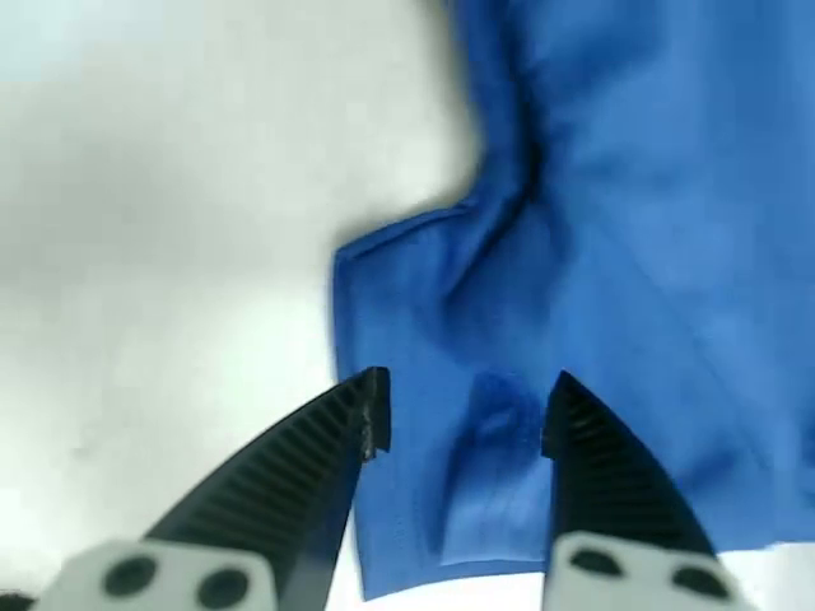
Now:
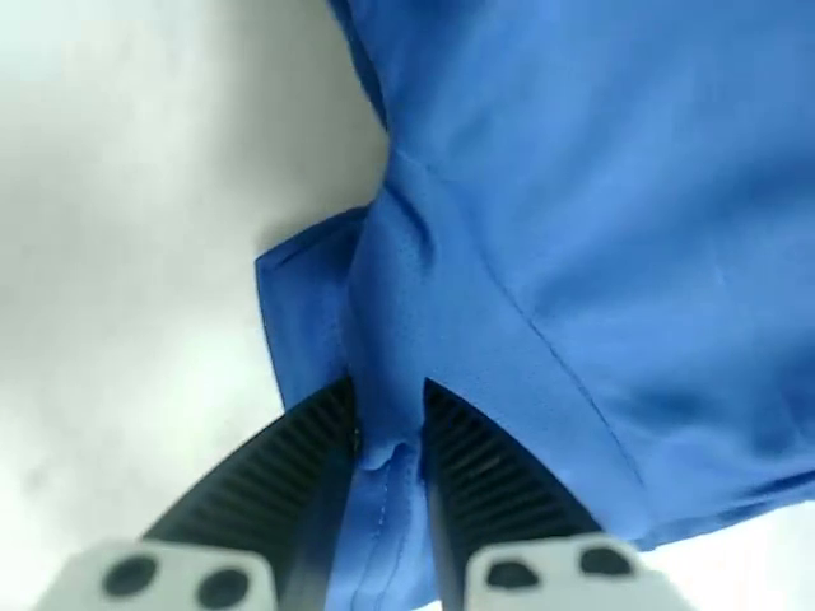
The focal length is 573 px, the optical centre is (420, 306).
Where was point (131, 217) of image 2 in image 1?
[211, 204]
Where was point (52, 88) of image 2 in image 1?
[148, 72]
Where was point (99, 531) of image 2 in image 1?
[144, 505]
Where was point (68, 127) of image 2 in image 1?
[159, 112]
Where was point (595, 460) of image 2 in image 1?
hidden
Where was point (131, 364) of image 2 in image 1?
[194, 346]
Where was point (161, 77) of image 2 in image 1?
[255, 71]
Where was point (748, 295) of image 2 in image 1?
[787, 327]
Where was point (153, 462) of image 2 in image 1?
[204, 442]
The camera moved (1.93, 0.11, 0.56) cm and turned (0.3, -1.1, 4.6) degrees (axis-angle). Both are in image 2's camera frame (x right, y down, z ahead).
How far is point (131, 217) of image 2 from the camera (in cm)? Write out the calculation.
Same point in image 1: (211, 204)
Lens distortion: small
With the camera's turn undone = (211, 204) rotated by (-0.3, 1.1, -4.6) degrees = (216, 224)
Shift in x = 216 − 131 = 85 px
Pixels from centre = 216 − 420 = -204 px
Depth = (focal length × move right − pixels from centre × move ahead) ÷ shift = (573 × 1.93 − (-204) × 0.56) ÷ 85 = (1105.89 − (-114.24)) ÷ 85 = 1220.13 ÷ 85 = 14.4 cm
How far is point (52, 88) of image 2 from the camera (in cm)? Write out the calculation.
Same point in image 1: (148, 72)
Lens distortion: small
With the camera's turn undone = (148, 72) rotated by (-0.3, 1.1, -4.6) degrees = (144, 99)
Shift in x = 144 − 52 = 92 px
Pixels from centre = 144 − 420 = -276 px
Depth = (focal length × move right − pixels from centre × move ahead) ÷ shift = (573 × 1.93 − (-276) × 0.56) ÷ 92 = (1105.89 − (-154.56)) ÷ 92 = 1260.45 ÷ 92 = 13.7 cm
